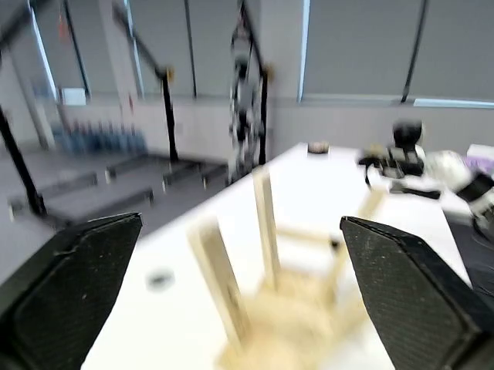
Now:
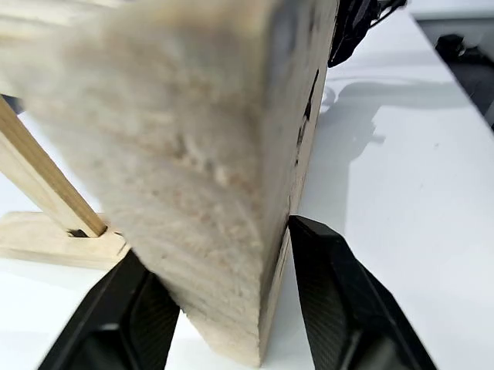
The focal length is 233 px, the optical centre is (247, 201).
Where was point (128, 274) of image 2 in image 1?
moved
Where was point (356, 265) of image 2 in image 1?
on the gripper
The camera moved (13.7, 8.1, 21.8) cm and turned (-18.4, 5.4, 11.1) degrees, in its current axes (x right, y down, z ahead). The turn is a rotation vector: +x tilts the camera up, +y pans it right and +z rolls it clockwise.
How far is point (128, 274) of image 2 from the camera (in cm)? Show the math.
Match in image 1: it moved, so can't triangulate
Depth by eye ≈ 6.0 cm
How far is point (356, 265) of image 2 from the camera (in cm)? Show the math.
Match in image 1: it moves with the camera, so can't triangulate
Depth by eye ≈ 6.3 cm
